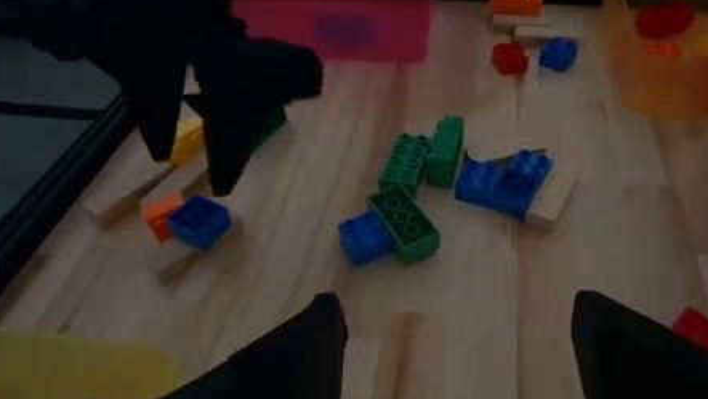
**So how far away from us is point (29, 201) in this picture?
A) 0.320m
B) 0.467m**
B) 0.467m

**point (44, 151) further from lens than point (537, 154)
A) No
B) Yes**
B) Yes

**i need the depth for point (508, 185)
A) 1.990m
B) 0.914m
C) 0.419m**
C) 0.419m

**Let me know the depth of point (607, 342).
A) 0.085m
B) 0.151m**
A) 0.085m

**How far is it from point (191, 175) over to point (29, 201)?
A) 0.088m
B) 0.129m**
B) 0.129m

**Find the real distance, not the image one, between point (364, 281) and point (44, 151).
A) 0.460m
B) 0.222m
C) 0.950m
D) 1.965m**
D) 1.965m

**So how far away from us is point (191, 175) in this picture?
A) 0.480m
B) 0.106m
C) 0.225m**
A) 0.480m

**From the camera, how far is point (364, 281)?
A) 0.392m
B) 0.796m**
A) 0.392m

